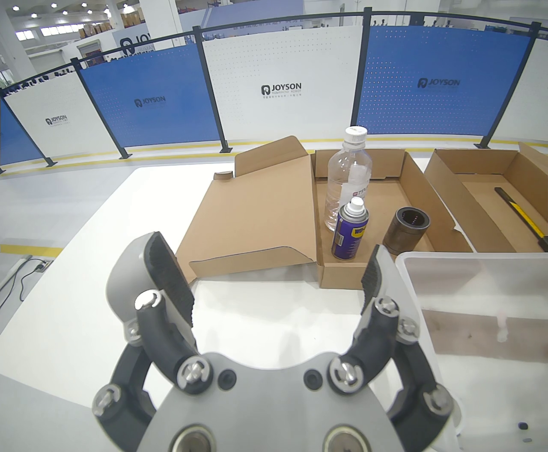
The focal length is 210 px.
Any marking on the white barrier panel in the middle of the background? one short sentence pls It has a dark JOYSON logo printed on it.
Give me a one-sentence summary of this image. A two-fingered gripper faces a white table with open cardboard boxes holding a few items and a translucent plastic bin, with blue and white barrier panels behind.
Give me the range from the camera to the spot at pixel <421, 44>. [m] approximately 1.59 metres
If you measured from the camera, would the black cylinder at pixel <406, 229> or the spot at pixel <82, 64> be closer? the black cylinder at pixel <406, 229>
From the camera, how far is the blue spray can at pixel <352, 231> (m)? approximately 0.30 metres
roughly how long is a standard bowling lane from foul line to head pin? About 18.3 m (60 ft)
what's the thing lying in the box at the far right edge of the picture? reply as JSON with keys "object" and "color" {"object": "long thin tool", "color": "yellow and black"}
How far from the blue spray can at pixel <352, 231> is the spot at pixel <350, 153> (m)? approximately 0.11 metres
